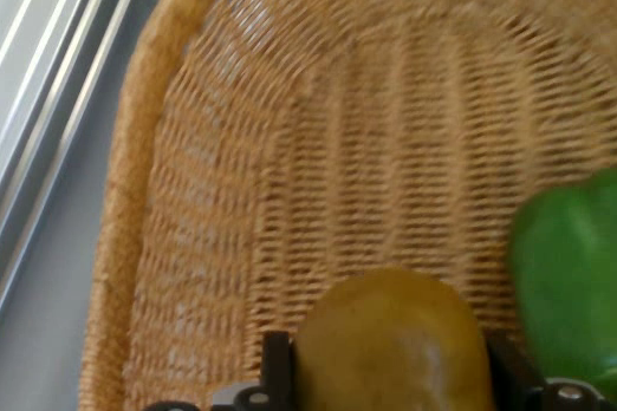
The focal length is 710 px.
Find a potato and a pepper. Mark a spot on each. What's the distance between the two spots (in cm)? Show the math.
Potato: pixel (401, 376), depth ≈ 15.0 cm
Pepper: pixel (576, 285), depth ≈ 24.6 cm
Difference across the image ≈ 8.1 cm
Depth difference = 24.6 − 15.0 = 9.6 cm
Straight-line distance = √(difference across the image² + depth difference²) = √(8.1² + 9.6²) = 12.6 cm
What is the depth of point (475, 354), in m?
0.158
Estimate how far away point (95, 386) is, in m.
0.281
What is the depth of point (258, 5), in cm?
36.4
